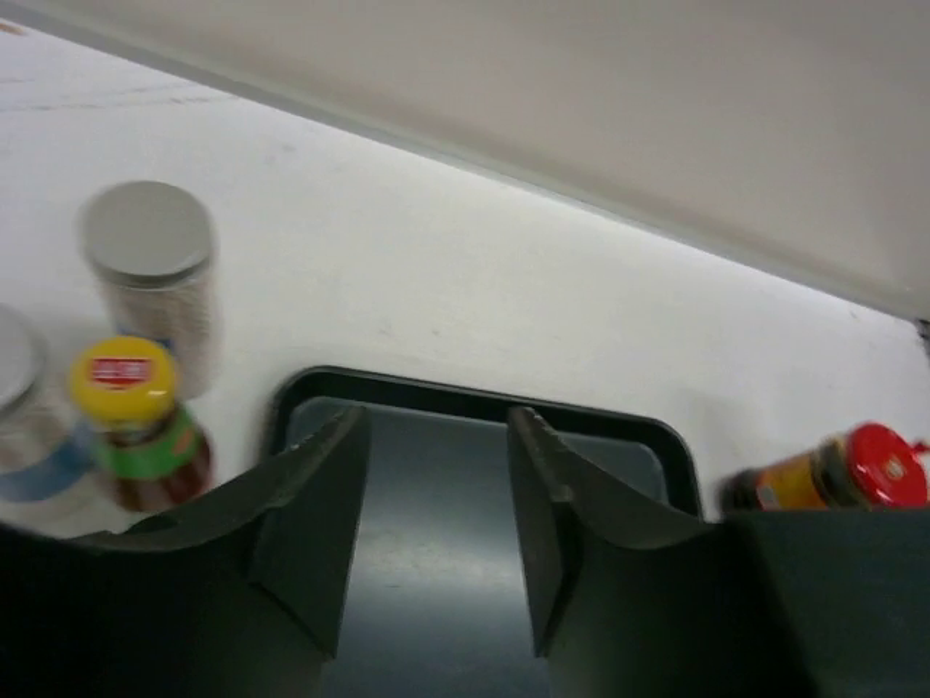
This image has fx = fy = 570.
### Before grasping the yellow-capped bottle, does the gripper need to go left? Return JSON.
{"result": true}

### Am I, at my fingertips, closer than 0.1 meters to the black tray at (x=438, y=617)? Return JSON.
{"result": false}

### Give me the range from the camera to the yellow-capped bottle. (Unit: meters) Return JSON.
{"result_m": 0.226}

